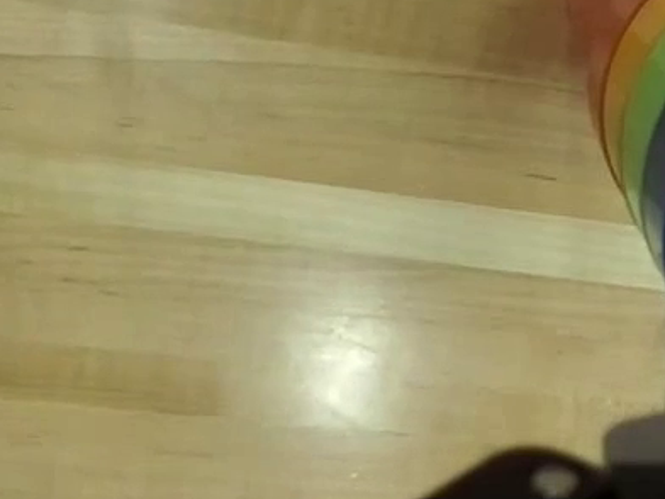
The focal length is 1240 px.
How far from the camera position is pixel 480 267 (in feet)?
1.621

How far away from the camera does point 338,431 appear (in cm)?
52.1

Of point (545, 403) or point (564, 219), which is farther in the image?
point (545, 403)

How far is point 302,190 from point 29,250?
10.3 cm

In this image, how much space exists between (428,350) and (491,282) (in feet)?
0.127

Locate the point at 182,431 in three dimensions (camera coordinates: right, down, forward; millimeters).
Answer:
(-59, 74, 520)

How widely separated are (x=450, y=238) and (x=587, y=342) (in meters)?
0.075

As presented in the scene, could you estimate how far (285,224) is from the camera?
0.486 m

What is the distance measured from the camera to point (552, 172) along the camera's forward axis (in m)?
0.479

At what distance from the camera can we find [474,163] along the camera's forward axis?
47.7 cm

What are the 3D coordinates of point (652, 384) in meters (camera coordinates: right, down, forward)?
(0.136, 0.057, 0.515)

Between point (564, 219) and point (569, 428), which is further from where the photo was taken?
point (569, 428)

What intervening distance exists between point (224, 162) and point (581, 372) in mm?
170

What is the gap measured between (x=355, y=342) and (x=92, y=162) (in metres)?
0.122

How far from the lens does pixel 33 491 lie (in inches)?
20.81

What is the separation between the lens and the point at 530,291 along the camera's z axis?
1.634 feet

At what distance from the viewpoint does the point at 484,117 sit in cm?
47.0

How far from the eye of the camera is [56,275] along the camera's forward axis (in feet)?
1.619

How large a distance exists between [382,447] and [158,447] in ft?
0.297

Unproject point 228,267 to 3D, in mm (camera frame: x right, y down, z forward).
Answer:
(-39, 7, 493)
